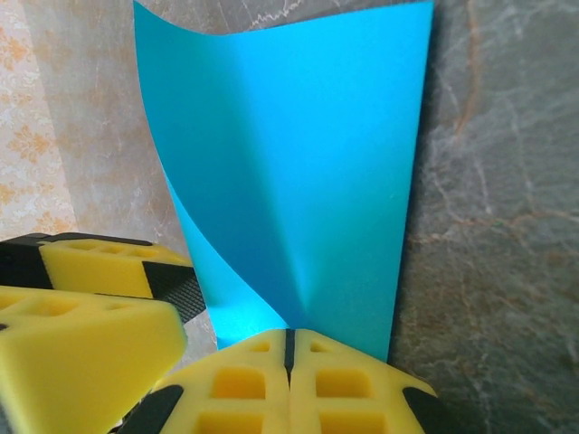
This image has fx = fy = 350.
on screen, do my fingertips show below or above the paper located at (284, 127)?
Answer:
In the picture, the fingertips are below the paper located at (284, 127).
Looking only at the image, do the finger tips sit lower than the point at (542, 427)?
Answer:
No.
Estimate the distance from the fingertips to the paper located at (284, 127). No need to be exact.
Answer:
That's about 0.06 metres.
